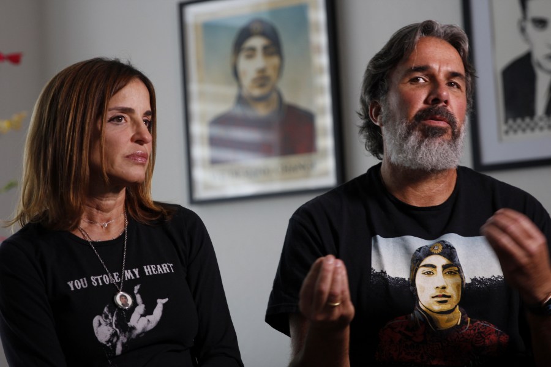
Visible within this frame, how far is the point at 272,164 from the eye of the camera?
260 centimetres

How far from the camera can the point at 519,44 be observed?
224 centimetres

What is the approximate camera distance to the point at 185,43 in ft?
9.00

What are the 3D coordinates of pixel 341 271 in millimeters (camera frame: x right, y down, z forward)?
(102, 136, 1049)

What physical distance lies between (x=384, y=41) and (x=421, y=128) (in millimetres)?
1046

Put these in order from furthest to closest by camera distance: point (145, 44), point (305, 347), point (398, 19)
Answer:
point (145, 44), point (398, 19), point (305, 347)

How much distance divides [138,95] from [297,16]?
1276 millimetres

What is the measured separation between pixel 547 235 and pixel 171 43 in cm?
183

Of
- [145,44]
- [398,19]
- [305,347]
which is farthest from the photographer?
[145,44]

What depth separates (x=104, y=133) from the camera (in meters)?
1.37

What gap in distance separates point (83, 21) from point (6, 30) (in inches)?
12.9

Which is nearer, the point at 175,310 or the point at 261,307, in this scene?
the point at 175,310

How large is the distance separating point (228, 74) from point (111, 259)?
143 centimetres

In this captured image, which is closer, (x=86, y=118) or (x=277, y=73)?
(x=86, y=118)

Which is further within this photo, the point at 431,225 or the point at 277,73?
the point at 277,73

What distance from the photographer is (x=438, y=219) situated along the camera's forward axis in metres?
1.46

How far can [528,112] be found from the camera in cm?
222

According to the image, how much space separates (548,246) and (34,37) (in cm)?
238

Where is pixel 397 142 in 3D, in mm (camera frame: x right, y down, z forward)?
(272, -92, 1514)

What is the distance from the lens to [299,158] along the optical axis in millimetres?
2559

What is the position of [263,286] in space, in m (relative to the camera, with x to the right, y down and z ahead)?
(-0.05, 0.39, 2.59)

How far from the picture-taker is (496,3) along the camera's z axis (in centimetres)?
227

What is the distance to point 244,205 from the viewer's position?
8.66 ft
